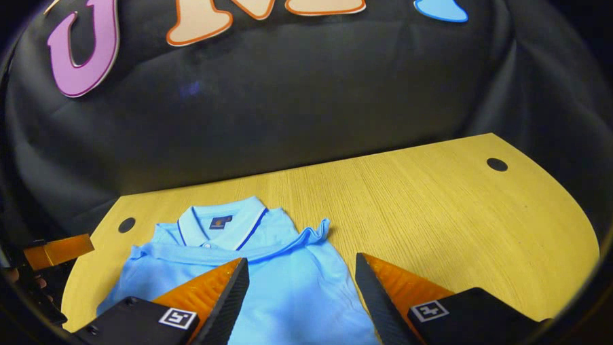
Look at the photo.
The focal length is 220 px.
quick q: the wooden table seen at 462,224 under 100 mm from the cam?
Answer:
no
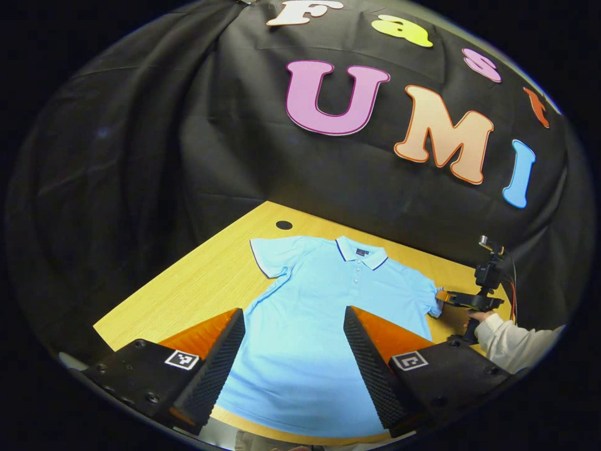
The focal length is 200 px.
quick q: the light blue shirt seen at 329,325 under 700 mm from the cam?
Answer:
yes
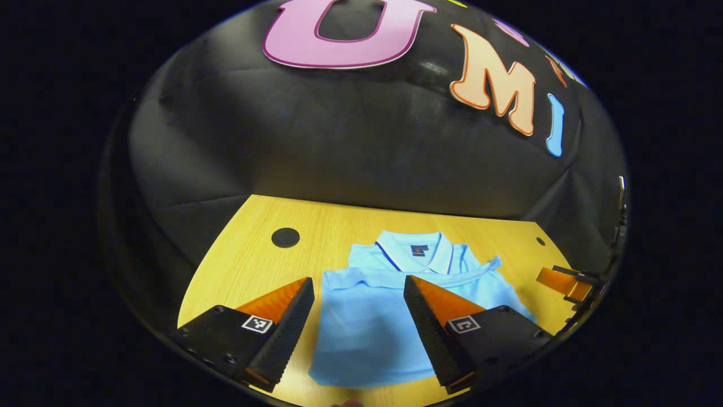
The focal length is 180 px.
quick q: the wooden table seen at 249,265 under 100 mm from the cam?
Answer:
no
